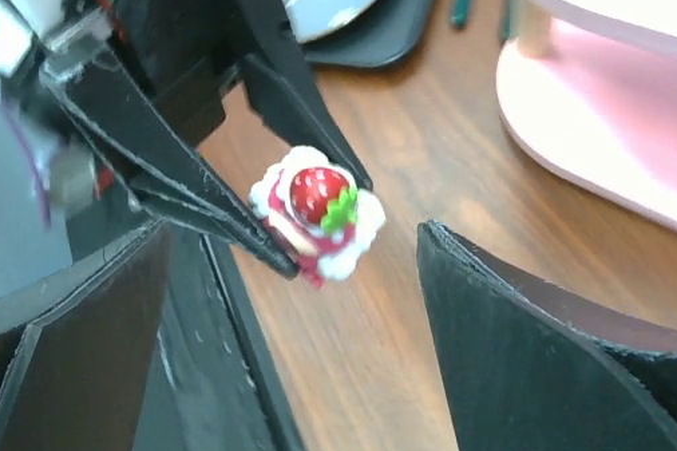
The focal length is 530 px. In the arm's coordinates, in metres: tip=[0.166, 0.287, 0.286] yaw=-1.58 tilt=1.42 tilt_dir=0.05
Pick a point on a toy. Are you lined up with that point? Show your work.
Toy: pixel (325, 221)
Spot straight below the gripper: (421, 374)
Offset right in the picture ≈ 0.004 m
Offset up in the picture ≈ 0.011 m
Picture right, in the arm's axes = (cos(yaw), sin(yaw)) = (cos(-1.58), sin(-1.58)) = (-0.009, -1.000)
Picture up, in the arm's axes = (-sin(yaw), cos(yaw)) = (1.000, -0.009)
Move = offset right × picture right + offset up × picture up = 0.004 × (-0.009, -1.000) + 0.011 × (1.000, -0.009) = (0.011, -0.004) m
Target = tip + move = (0.166, 0.287) + (0.011, -0.004) = (0.177, 0.283) m
Distance to move = √(0.011² + (-0.004)²) = 0.012 m
Lined up (within 0.02 m)? 0.012 < 0.02, so yes
